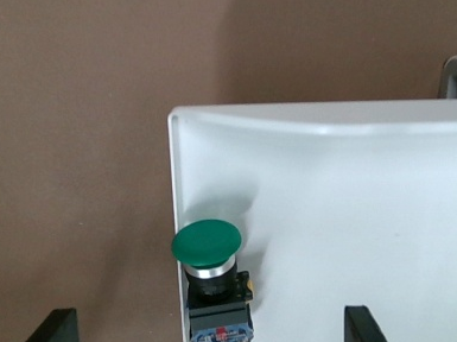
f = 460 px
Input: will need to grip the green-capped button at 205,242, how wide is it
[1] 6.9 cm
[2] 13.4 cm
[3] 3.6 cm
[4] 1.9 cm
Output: [3]
